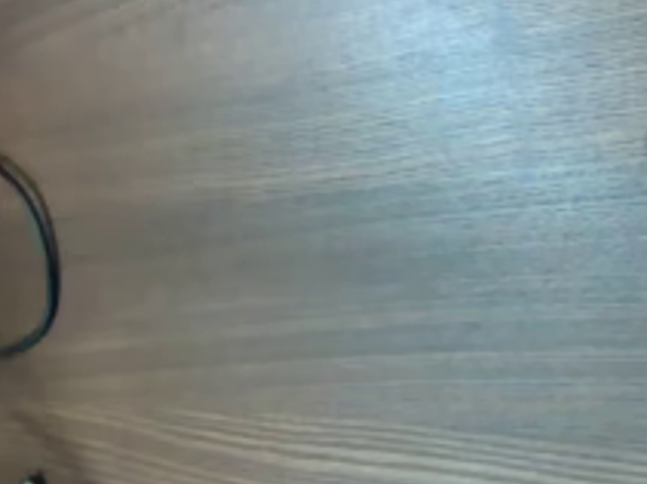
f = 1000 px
What's the camera depth reading for the spot at (498, 424) (millimeters)? Leave out the unit.

457

How far are the spot at (645, 286) and the spot at (479, 457) from each other (millimeters)? Leave out the unit.

122

Determine whether the spot at (390, 47) is positioned at a distance of less than 310 millimeters from the camera.

No

Checking: how far is the spot at (363, 277) from my camera right now (millimeters)? Leave out the unit.

502

